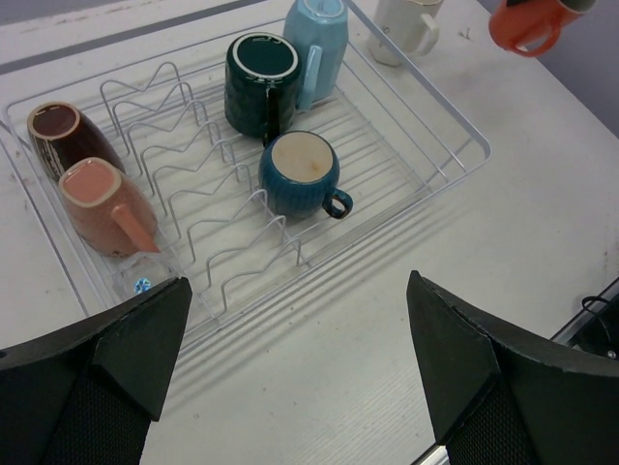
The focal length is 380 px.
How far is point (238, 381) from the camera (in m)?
0.365
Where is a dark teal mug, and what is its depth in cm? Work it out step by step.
Pixel: (263, 63)
Edges: (260, 137), (264, 33)
Size in pixels = √((264 − 260)² + (137 − 33)²) = 104 px
True size ≈ 11.2 cm
Distance from the camera = focal length × true size / size in pixels = 380 × 11.2 / 104 = 40.9 cm
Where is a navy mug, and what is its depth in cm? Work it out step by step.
Pixel: (300, 165)
Edges: (285, 134), (313, 212)
Size in pixels = √((313 − 285)² + (212 − 134)²) = 83 px
True size ≈ 8.5 cm
Distance from the camera = focal length × true size / size in pixels = 380 × 8.5 / 83 = 38.9 cm
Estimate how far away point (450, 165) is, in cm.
52.3
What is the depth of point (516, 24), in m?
0.468
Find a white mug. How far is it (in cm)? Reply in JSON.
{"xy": [404, 19], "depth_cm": 50.5}
